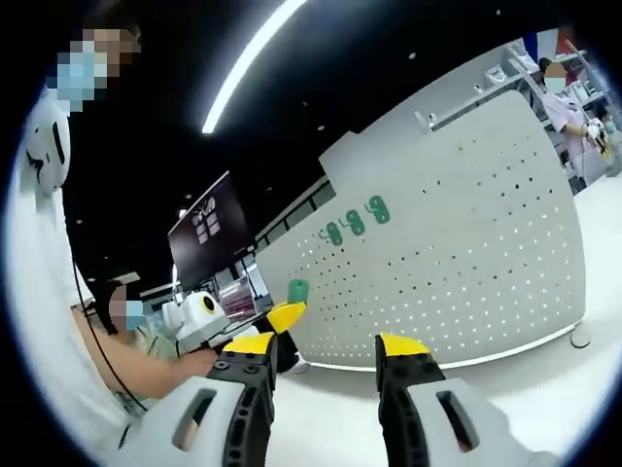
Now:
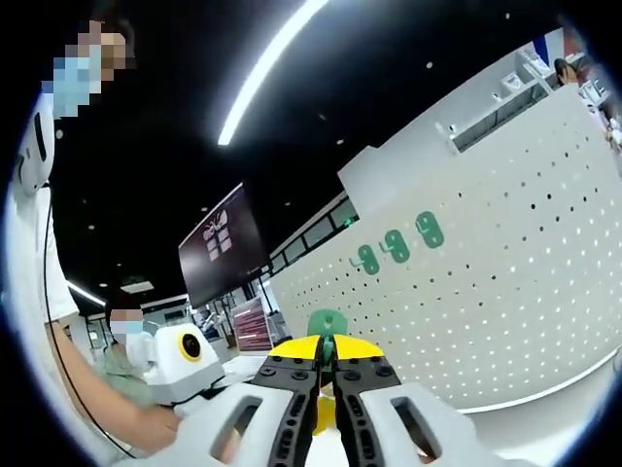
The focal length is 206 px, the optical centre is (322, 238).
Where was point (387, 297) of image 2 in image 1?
[350, 264]
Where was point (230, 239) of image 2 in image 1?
[218, 223]
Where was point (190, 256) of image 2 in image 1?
[180, 241]
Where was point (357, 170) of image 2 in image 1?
[337, 155]
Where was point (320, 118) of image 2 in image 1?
[302, 104]
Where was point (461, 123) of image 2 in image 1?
[441, 112]
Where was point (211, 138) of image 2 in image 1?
[196, 128]
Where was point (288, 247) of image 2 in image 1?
[272, 230]
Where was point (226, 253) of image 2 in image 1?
[215, 236]
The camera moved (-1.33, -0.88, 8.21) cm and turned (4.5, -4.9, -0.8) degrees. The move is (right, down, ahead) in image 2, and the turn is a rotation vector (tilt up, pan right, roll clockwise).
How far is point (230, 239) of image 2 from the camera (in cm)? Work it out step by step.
Same point in image 1: (218, 223)
Lens distortion: too large to triangulate
Depth ≈ 72.8 cm
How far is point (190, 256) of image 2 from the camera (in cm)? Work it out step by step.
Same point in image 1: (180, 241)
Lens distortion: too large to triangulate
Depth ≈ 85.4 cm
